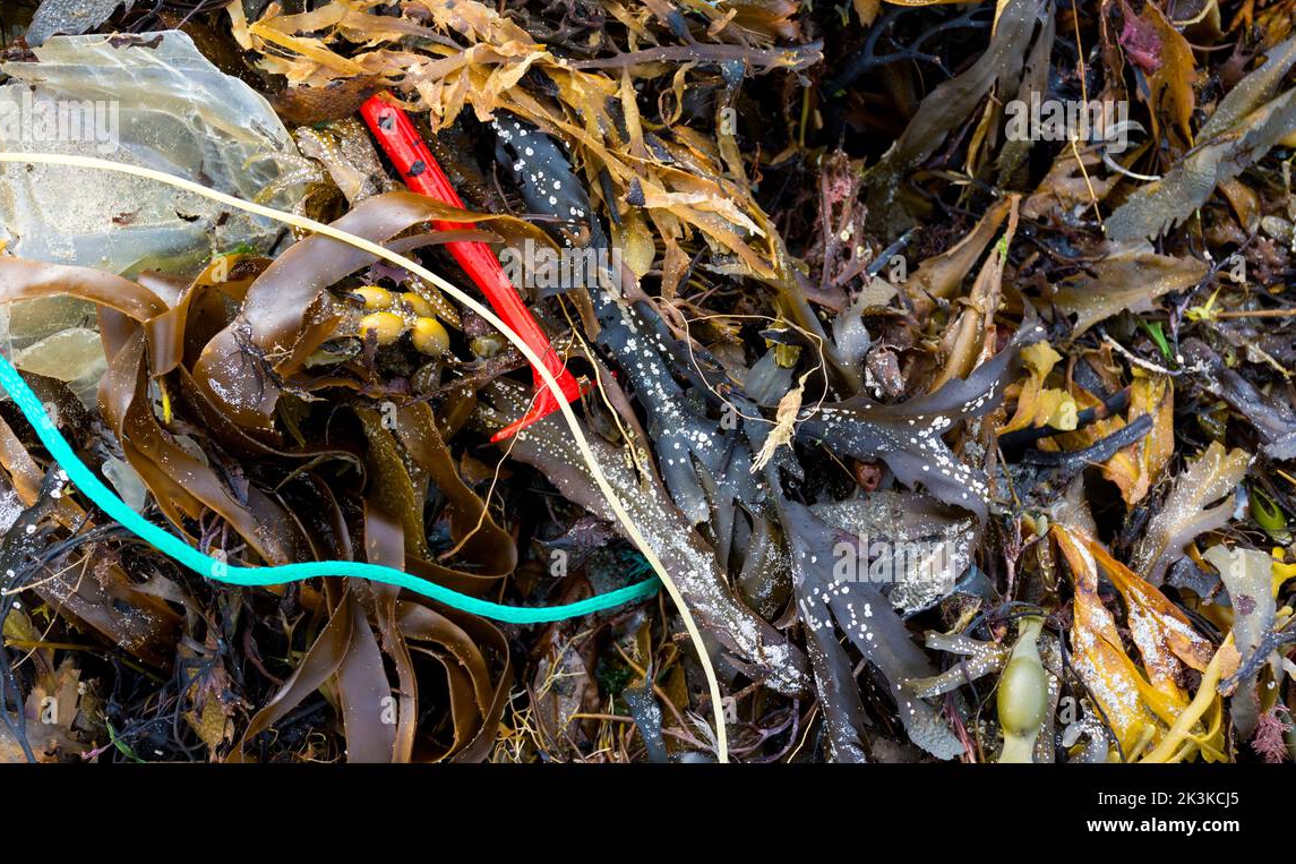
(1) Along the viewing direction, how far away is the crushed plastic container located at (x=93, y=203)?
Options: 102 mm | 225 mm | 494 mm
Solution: 494 mm
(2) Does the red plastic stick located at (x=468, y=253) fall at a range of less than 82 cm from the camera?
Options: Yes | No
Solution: Yes
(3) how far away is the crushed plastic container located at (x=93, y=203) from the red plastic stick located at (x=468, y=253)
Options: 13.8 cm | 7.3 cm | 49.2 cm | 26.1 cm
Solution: 13.8 cm
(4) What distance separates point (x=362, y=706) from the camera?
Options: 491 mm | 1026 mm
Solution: 491 mm
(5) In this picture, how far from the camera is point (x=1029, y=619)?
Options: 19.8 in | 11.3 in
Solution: 19.8 in
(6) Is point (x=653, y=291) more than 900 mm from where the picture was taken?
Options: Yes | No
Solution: No
